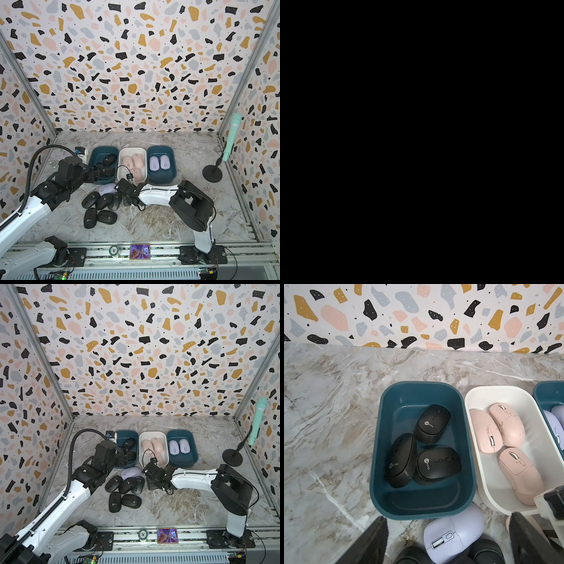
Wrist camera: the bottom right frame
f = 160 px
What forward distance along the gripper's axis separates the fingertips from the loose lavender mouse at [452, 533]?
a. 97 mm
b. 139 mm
a

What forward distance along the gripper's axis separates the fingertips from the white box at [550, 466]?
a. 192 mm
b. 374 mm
a

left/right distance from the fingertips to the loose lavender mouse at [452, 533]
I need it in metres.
0.011 m right

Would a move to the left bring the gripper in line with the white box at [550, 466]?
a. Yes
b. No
b

